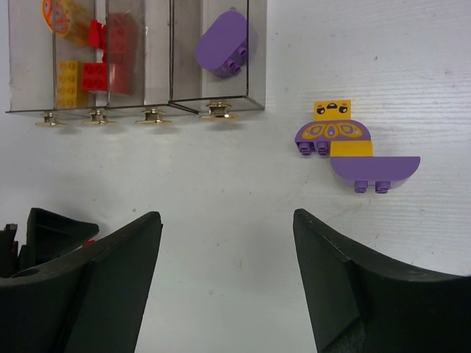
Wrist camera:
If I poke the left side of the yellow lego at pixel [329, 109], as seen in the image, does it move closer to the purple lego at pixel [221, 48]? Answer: No
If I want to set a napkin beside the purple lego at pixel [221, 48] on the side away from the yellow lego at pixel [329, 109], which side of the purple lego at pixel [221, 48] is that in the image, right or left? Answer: Left
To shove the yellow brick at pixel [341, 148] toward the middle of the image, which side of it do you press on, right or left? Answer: Right
